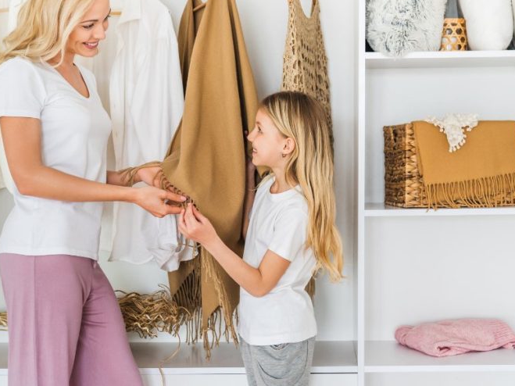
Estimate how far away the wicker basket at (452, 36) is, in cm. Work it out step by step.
Edge pixels: (453, 17), (453, 51)
Physical span ~ 9.9 cm
Apparent span = 51 - 17 = 34 px
Focal length ~ 660 px
Depth = focal length * physical span / apparent span = 660 * 9.9 / 34 = 192.2 cm
